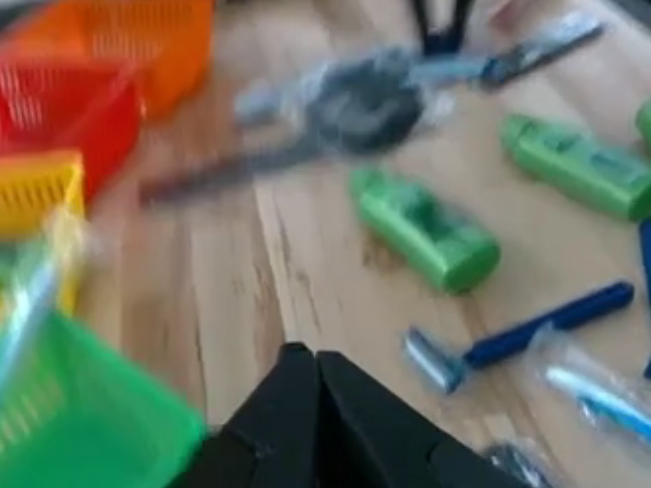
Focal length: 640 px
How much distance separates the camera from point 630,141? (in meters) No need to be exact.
0.43
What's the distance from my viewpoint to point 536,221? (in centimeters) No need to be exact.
38
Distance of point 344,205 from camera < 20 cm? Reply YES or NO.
NO
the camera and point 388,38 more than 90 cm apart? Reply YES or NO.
NO
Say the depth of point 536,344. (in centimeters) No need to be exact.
32
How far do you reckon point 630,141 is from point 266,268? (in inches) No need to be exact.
10
